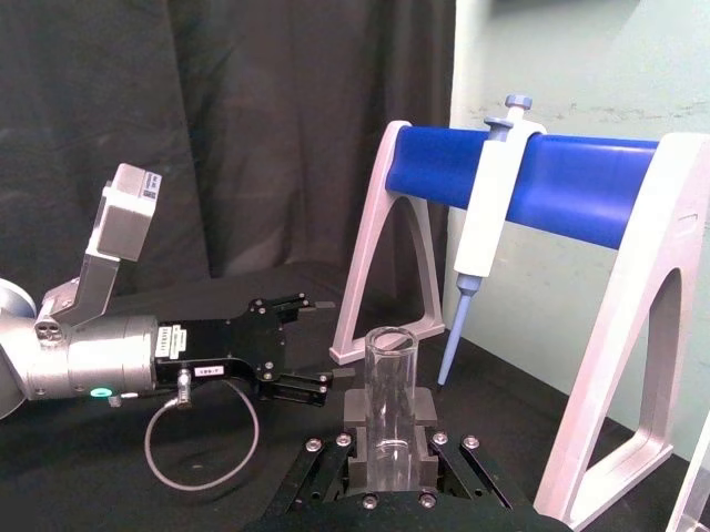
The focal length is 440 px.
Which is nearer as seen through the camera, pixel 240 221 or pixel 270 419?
pixel 270 419

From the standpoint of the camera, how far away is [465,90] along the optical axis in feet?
2.758

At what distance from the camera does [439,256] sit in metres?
1.006

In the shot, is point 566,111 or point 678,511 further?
point 566,111

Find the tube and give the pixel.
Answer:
[391,388]

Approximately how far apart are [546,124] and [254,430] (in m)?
0.650

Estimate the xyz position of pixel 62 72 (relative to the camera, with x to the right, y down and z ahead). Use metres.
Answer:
(-0.372, -0.248, 0.551)

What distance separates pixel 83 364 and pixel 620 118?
2.349ft

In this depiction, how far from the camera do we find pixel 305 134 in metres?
0.760

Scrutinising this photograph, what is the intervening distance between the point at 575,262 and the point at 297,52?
0.571 m

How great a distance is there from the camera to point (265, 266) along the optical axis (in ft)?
2.649

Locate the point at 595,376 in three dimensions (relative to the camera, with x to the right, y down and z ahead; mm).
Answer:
(153, 70, 275)

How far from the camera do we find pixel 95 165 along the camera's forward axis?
608 millimetres

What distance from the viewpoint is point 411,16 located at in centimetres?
77.3

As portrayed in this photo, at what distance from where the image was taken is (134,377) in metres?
0.306

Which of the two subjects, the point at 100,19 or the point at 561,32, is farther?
the point at 561,32

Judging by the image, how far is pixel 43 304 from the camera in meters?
0.281

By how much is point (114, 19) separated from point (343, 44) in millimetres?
348
